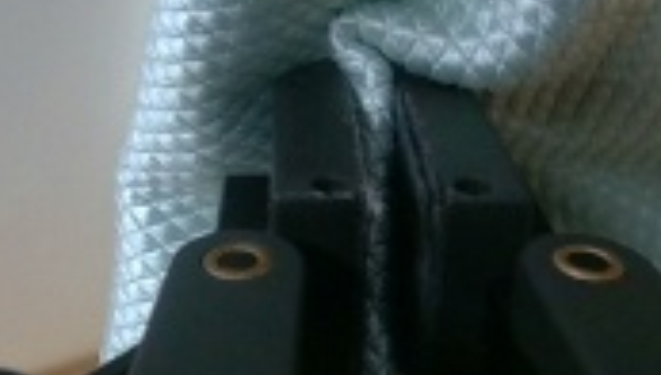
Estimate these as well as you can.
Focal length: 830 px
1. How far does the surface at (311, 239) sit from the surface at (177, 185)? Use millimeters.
Roughly 28 millimeters.
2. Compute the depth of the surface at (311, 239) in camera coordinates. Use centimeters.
I'd say 7.7 centimeters.
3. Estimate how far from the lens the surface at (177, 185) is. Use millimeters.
About 99 millimeters from the camera.
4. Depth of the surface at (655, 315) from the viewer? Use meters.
Approximately 0.066 meters.
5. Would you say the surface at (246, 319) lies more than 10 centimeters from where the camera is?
No.
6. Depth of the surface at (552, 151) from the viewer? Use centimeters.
About 10.2 centimeters.
